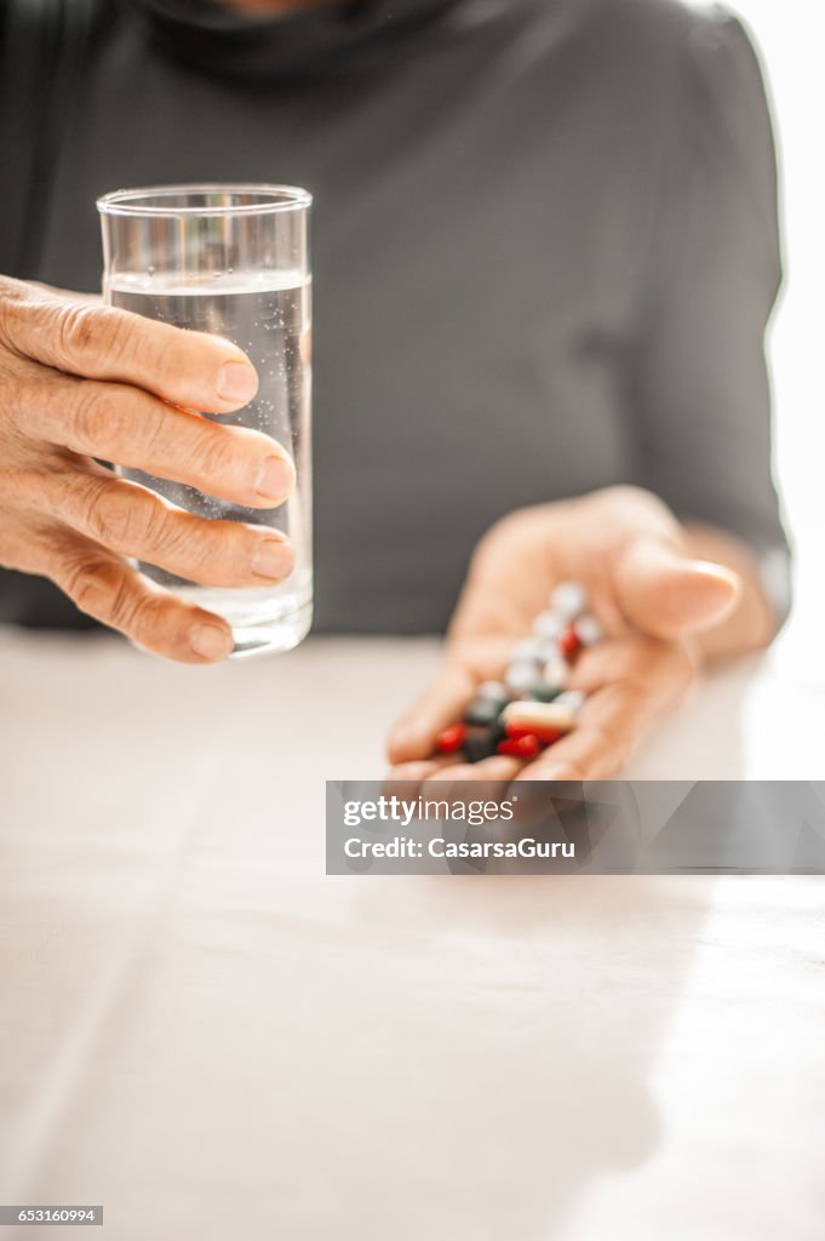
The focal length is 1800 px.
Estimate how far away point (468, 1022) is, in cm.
50.7
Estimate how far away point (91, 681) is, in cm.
71.4
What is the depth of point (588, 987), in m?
0.519
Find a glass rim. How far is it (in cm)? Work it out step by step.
Position in the image: (204, 189)
Opposite edges: (97, 201), (310, 196)
Span in pixels = √((310 − 97)² + (201 − 196)²) = 213 px
Real span ≈ 6.4 cm
Depth = focal length × real span / span in pixels = 1800 × 6.4 / 213 = 54.1 cm
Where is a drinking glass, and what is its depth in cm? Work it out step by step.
Position in the image: (253, 312)
Opposite edges: (201, 186), (279, 651)
Span in pixels = √((279 − 201)² + (651 − 186)²) = 471 px
Real span ≈ 13.8 cm
Depth = focal length × real span / span in pixels = 1800 × 13.8 / 471 = 52.7 cm
